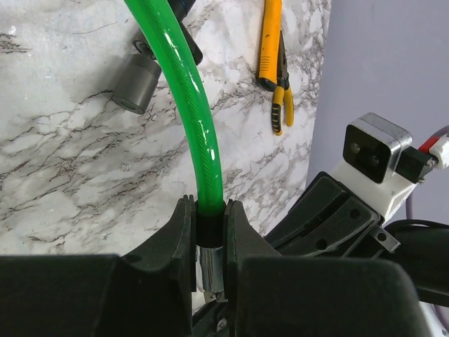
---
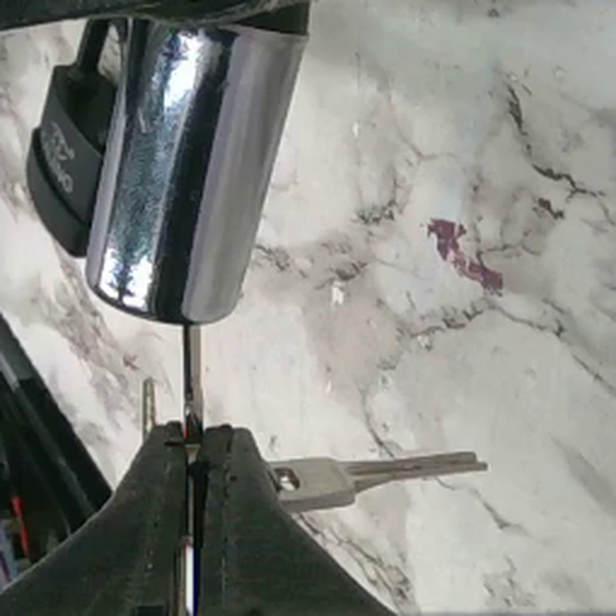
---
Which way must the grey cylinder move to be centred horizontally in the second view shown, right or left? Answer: right
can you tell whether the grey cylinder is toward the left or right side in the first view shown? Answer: left
